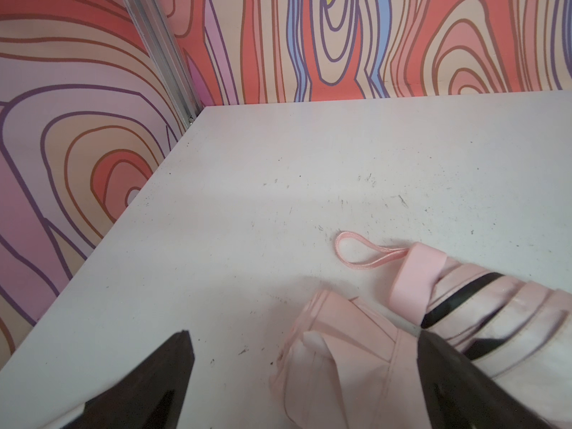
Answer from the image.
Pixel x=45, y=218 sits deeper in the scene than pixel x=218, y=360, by 10.3 centimetres.
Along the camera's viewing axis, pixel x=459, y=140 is 27.3 centimetres out.
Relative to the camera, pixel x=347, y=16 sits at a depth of 33.4 centimetres.
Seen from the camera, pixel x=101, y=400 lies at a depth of 6.7 centimetres.
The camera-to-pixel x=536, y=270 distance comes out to 16.9 centimetres.
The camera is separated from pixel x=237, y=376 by 16.3 centimetres.
